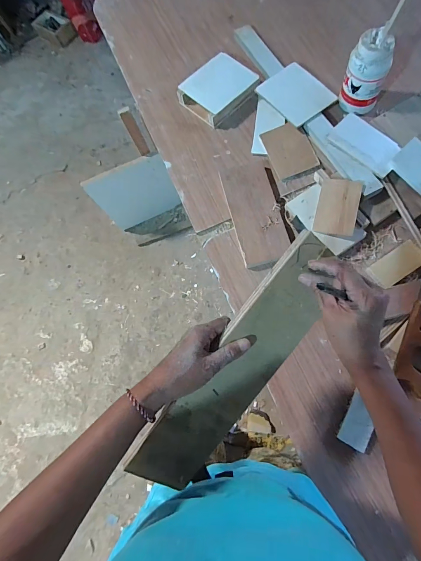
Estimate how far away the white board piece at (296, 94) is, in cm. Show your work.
Edges: (274, 74), (319, 113)
True span: about 12.5 cm
Apparent span = sqrt((319 - 274)^2 + (113 - 74)^2) = 60 px
Focal length: about 310 px
Distance from the camera = focal length * true span / apparent span = 310 * 12.5 / 60 = 64.6 cm
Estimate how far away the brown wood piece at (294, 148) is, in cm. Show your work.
Edges: (279, 126), (301, 175)
True span: about 11.1 cm
Apparent span = sqrt((301 - 279)^2 + (175 - 126)^2) = 54 px
Distance from the camera = focal length * true span / apparent span = 310 * 11.1 / 54 = 63.7 cm
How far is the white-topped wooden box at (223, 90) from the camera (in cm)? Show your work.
Edges: (191, 112), (243, 64)
True span: about 15.6 cm
Apparent span = sqrt((243 - 191)^2 + (112 - 64)^2) = 71 px
Distance from the camera = focal length * true span / apparent span = 310 * 15.6 / 71 = 68.1 cm
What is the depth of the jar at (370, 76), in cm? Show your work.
Edges: (382, 26), (353, 113)
True span: about 18.4 cm
Apparent span = sqrt((382 - 353)^2 + (113 - 26)^2) = 92 px
Distance from the camera = focal length * true span / apparent span = 310 * 18.4 / 92 = 62.0 cm
